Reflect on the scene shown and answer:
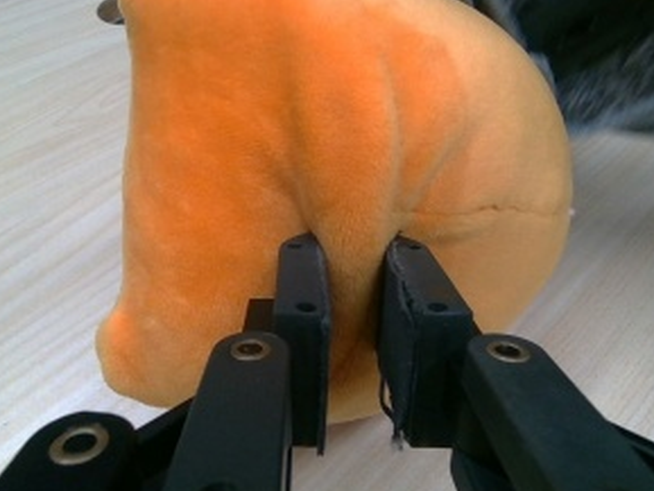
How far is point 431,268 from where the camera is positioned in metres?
0.091

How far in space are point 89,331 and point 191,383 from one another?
0.314ft

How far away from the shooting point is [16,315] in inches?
7.30

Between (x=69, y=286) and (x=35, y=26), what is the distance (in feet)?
0.735

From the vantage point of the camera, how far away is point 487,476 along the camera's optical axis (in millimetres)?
71

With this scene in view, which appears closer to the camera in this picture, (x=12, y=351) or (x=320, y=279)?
(x=320, y=279)

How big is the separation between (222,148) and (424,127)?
43mm

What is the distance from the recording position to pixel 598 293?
198 millimetres

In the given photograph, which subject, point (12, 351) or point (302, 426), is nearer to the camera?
point (302, 426)

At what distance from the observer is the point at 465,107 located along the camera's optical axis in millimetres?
114

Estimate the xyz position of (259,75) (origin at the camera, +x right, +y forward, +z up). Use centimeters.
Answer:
(-1.3, 9.6, 3.3)

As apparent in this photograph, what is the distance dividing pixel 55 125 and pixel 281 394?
0.833 ft

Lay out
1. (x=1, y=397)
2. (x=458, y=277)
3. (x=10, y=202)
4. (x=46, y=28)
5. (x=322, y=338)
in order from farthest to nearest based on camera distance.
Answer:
(x=46, y=28), (x=10, y=202), (x=1, y=397), (x=458, y=277), (x=322, y=338)

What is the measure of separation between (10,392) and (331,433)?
11.4 centimetres

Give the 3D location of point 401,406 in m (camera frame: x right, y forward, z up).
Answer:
(0.013, 0.084, -0.027)

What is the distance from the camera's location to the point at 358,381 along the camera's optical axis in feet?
0.370

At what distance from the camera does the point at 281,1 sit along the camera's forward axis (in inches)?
3.68

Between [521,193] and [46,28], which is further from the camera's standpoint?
[46,28]

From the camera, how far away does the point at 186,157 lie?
0.331 feet

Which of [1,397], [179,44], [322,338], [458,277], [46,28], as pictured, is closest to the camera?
[322,338]

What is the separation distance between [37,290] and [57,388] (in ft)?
0.151

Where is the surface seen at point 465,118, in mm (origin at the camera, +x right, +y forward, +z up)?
(30, 109, 28)

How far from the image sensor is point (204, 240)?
0.340 ft
